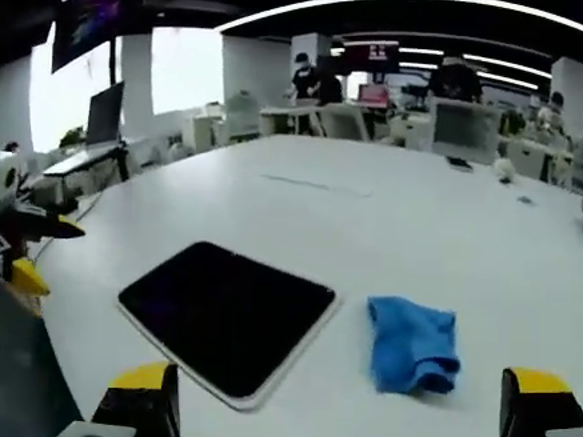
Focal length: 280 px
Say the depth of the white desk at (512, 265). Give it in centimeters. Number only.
30.9
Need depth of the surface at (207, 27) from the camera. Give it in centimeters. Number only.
480.7
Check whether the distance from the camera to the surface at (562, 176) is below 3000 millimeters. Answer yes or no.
Yes
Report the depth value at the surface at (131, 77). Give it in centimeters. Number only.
409.5
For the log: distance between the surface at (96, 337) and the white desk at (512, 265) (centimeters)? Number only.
54.4
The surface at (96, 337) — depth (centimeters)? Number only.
23.5
